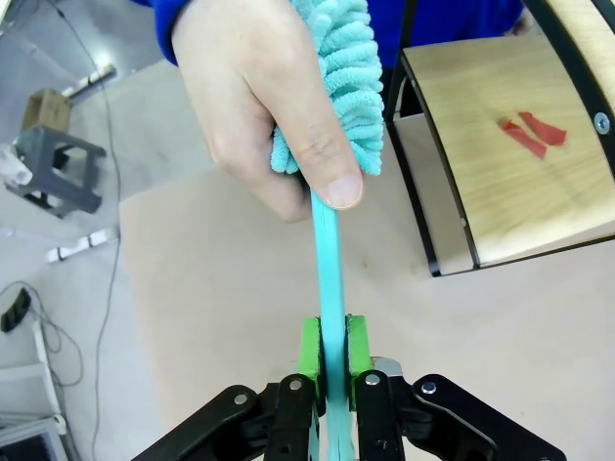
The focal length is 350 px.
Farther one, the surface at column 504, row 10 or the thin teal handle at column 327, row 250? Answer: the surface at column 504, row 10
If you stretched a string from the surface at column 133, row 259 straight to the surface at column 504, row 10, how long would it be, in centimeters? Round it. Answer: 66 cm
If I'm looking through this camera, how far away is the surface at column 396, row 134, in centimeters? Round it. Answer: 44 cm
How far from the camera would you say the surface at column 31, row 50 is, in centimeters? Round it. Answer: 139 cm
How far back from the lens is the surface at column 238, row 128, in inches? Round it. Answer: 5 in
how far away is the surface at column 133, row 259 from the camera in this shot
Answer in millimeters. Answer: 456 mm
